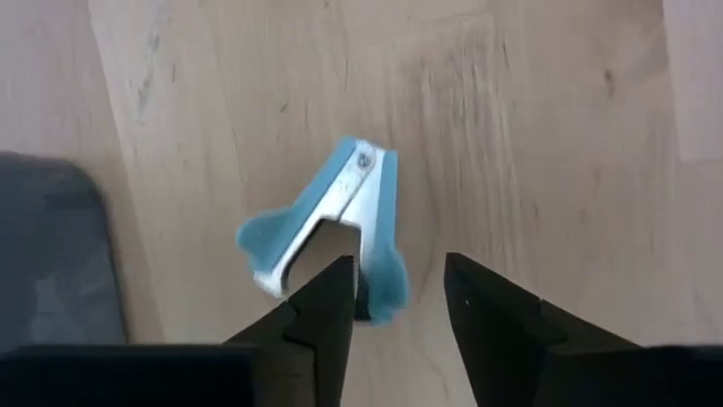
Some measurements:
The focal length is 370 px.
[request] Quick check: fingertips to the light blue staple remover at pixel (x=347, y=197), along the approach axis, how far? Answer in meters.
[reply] 0.010 meters.
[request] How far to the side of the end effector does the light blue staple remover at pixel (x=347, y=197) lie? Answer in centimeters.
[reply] Left by 1.5 centimeters.
